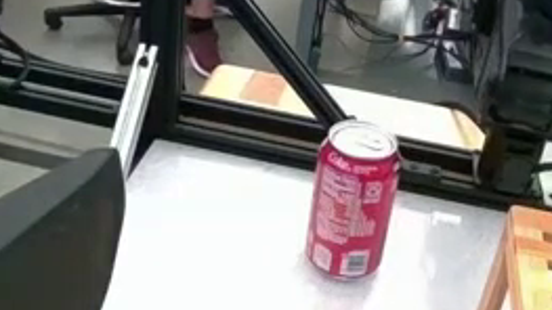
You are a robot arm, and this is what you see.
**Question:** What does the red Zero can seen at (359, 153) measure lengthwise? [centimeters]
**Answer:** 12.9 cm

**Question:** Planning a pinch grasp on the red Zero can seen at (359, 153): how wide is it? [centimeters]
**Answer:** 6.1 cm

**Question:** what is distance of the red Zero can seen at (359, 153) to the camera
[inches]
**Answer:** 20.3 in

